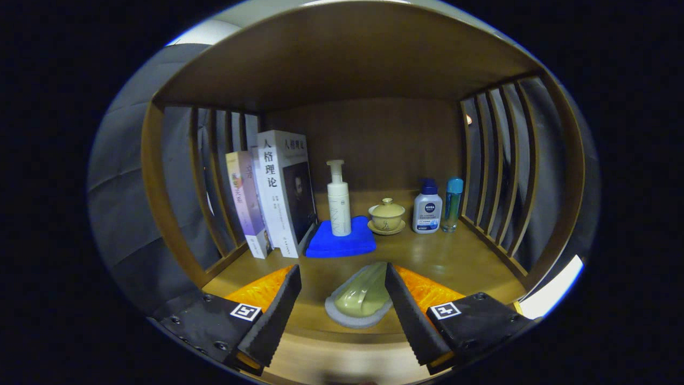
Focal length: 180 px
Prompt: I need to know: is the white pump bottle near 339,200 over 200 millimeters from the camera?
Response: Yep.

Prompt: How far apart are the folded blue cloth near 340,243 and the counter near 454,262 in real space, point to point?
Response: 213 millimeters.

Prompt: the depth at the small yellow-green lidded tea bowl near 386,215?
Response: 343 millimeters.

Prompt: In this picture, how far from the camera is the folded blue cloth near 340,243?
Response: 311 millimeters.

